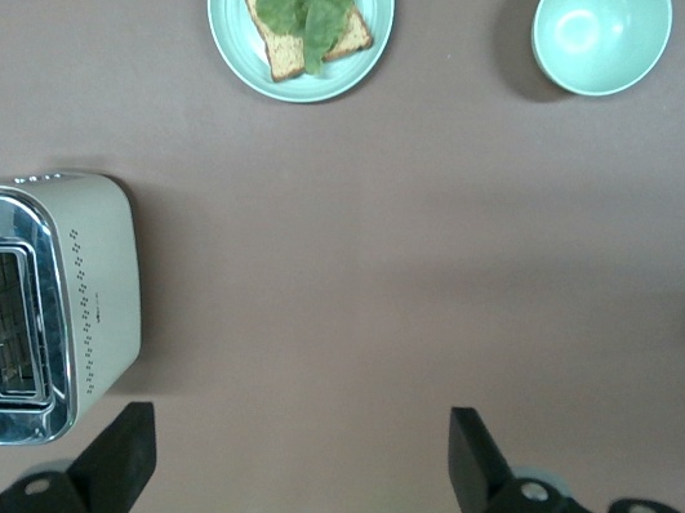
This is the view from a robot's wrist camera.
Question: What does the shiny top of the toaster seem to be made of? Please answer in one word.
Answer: Metal

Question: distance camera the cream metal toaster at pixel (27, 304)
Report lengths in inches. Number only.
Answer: 17.5

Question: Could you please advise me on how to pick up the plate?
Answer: Grip it by the rim and keep it level so the food on top doesn't slide off.

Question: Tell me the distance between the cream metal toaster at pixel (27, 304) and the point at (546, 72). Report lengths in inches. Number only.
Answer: 21.6

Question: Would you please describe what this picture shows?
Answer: A cream and chrome toaster, a mint-green plate holding bread with green leaves, and an empty mint-green bowl sit on a greyish-brown surface, with dark gripper fingers at the bottom edge.

